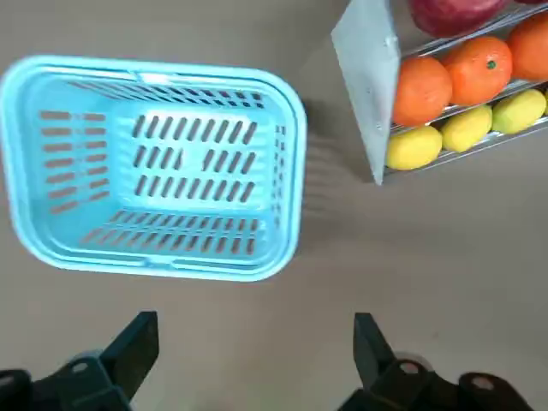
Input: tool tip to the light blue basket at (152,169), distance please
I need it in inches. Tell me briefly.
Output: Around 17.3 in to the light blue basket.
Input: the move, not forward, that aims the claw at the apple at (440,17) in inches? Answer in a sentence.
Output: Correction is 5.4 in to the right and 7.5 in up.
Input: How much more must the gripper move forward for its fingers to be level with the apple at (440,17) in inches? Tell me briefly.
Output: 5.3 in ahead.
